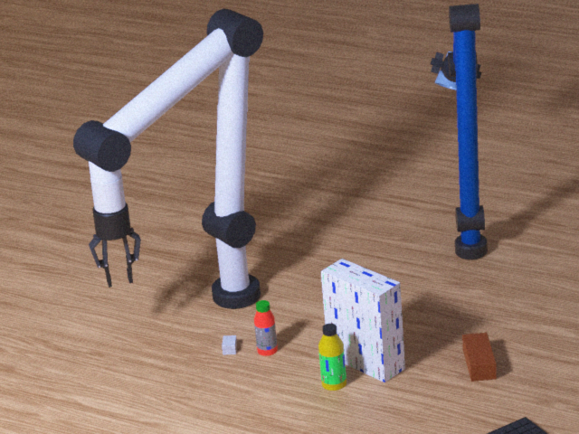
* **the surface at 175,229 z-depth:** 4.45 m
* **the bottle at pixel 265,329 depth value:** 3.88 m
* **the box at pixel 365,317 camera distance:** 3.75 m
* **the surface at 410,37 or the surface at 335,340 in front:** the surface at 335,340
* **sensor-to-block at pixel 229,344 distance:** 3.92 m
* **range to the surface at 479,233:** 4.20 m
* **estimated 3D distance, the block at pixel 229,344 to the surface at 476,248:** 0.66 m
